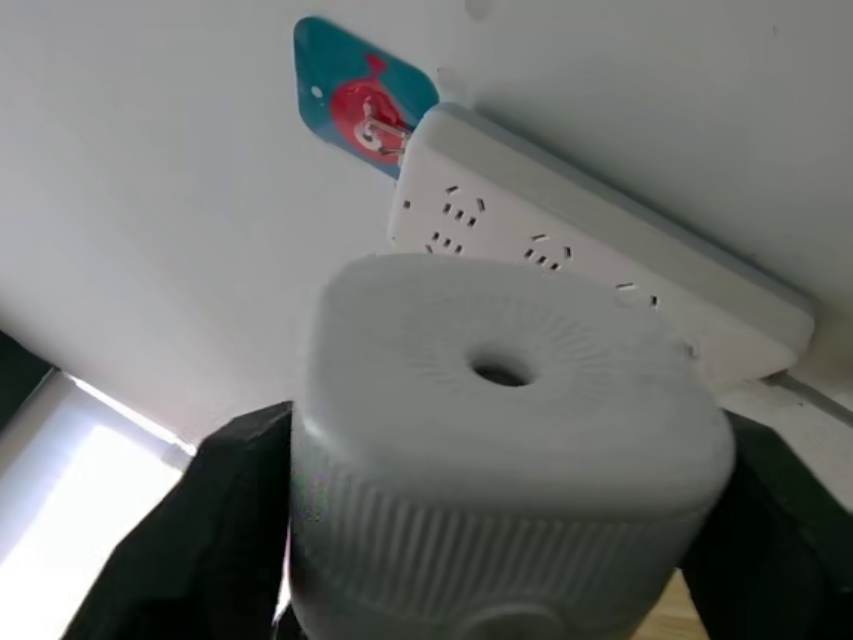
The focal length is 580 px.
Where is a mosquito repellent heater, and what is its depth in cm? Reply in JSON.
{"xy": [514, 445], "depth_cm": 6.6}
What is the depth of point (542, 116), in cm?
21.4
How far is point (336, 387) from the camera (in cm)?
7.0
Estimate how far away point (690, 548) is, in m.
0.09
